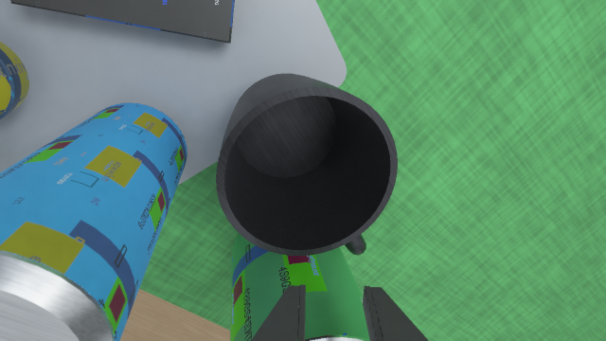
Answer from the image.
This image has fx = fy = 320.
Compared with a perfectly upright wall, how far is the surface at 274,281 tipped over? 0°
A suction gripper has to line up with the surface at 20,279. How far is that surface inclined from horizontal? 45°
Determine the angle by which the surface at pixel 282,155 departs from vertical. 90°
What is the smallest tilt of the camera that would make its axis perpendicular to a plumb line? 64°
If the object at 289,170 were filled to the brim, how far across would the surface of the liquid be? 6.9 cm
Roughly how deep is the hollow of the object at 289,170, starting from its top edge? 6.9 cm
